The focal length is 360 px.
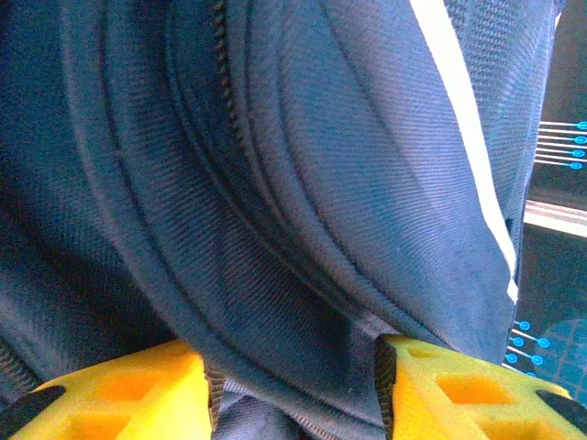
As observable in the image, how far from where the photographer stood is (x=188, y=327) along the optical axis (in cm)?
7.6

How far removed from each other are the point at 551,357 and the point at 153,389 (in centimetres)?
85.1

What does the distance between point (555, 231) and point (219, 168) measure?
3.031 ft

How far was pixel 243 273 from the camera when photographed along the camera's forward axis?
79mm

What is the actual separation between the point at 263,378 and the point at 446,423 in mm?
44

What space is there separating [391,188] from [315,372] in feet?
0.165

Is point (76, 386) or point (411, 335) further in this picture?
point (411, 335)

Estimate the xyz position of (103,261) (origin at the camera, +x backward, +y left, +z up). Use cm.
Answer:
(-7.6, 4.1, -0.9)

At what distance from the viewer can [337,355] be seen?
0.312ft

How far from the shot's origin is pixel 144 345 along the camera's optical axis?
88 millimetres

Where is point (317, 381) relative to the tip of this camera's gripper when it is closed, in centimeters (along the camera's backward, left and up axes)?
(0.1, -0.5, -0.8)

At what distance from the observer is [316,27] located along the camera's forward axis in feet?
0.203

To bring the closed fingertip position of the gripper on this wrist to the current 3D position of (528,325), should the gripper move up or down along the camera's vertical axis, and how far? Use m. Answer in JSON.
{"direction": "down", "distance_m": 0.184}

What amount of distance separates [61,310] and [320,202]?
0.061 meters

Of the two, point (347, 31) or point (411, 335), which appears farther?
point (411, 335)

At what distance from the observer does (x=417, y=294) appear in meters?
0.092

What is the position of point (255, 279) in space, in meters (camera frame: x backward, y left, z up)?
(-0.080, 0.009, -0.013)

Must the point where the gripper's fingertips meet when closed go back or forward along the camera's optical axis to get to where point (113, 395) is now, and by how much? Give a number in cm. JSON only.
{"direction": "back", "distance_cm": 3.0}

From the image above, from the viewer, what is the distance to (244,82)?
6.2 cm

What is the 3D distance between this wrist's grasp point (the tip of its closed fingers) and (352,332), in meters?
0.015

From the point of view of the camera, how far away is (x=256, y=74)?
0.200 ft

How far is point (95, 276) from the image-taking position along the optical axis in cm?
7.8

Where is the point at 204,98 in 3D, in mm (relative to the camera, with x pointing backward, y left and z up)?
(-67, 17, 23)

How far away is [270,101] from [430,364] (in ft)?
0.196
